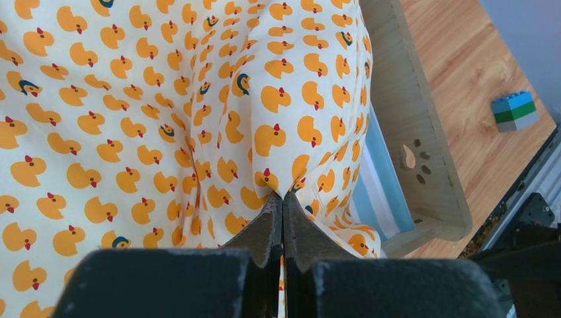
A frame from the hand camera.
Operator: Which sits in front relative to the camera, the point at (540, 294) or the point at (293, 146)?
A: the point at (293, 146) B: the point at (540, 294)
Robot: A
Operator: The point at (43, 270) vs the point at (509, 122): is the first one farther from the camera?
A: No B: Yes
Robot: A
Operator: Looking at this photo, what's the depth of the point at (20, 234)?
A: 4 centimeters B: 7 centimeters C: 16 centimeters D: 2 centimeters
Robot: C
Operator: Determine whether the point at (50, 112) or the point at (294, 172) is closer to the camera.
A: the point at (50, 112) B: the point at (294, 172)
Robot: B
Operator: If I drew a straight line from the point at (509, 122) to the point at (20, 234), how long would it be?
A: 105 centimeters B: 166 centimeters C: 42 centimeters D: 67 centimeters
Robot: D
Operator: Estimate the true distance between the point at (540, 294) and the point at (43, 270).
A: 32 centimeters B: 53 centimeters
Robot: A
